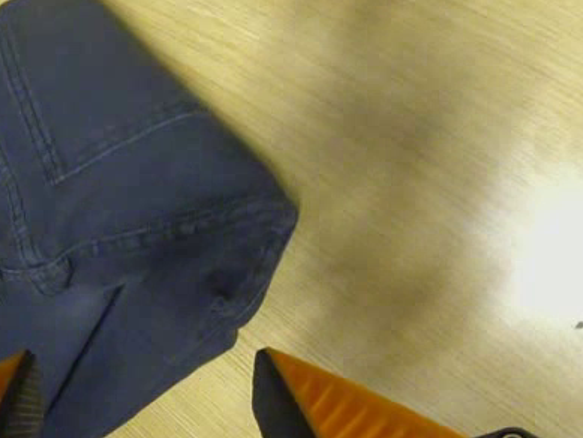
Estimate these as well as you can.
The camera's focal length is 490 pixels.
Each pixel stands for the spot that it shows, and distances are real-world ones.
measured distance the spot at pixel (24, 45) to the spot at pixel (162, 236) - 0.168 metres
depth reading for the spot at pixel (417, 327) - 0.257 metres
the spot at pixel (24, 45) range from camera - 0.249 metres
distance from the spot at pixel (135, 401) to the spot at pixel (439, 176) - 0.260 metres
depth at the spot at pixel (81, 92) - 0.238 metres
